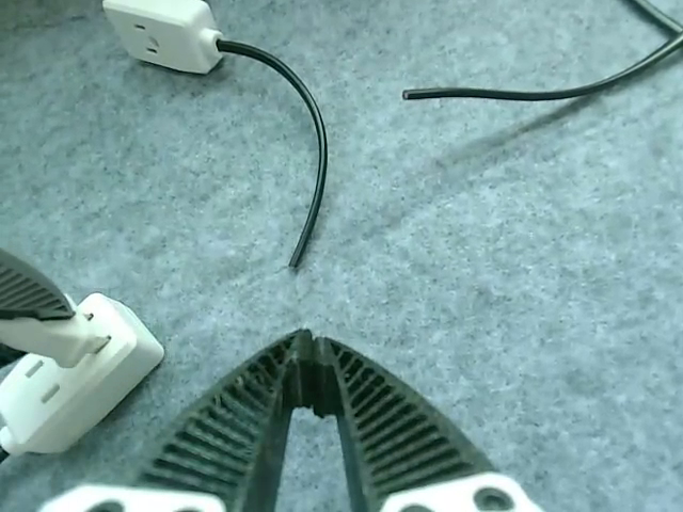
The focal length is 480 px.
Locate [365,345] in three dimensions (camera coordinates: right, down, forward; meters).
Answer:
(0.003, 0.031, 0.166)

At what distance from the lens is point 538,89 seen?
0.199 metres

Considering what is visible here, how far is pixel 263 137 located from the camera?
21.6 centimetres

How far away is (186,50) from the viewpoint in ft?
0.739

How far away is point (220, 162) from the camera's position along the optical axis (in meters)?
0.214

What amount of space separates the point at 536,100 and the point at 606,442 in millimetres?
123

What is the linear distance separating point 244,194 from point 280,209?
19 mm

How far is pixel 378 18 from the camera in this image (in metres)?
0.236

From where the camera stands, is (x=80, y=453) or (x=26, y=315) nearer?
(x=26, y=315)

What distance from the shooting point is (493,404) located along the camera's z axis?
0.150m

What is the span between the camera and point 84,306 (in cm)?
17.0

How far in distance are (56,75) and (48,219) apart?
9.7 cm

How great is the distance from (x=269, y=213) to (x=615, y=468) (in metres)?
0.147

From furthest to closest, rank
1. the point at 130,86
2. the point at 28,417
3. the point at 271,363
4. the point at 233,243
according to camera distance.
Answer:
the point at 130,86 > the point at 233,243 > the point at 28,417 > the point at 271,363

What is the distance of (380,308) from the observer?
170 mm

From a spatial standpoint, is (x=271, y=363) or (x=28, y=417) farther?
(x=28, y=417)

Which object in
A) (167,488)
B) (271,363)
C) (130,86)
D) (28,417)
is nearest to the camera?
(167,488)

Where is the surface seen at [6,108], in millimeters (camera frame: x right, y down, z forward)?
(-188, -80, 258)

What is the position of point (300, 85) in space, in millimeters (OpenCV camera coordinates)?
(-24, -74, 208)

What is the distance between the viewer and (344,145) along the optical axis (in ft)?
0.675

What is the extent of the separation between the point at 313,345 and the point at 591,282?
97 millimetres

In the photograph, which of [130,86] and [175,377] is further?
[130,86]

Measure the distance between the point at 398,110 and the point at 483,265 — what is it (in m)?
0.081
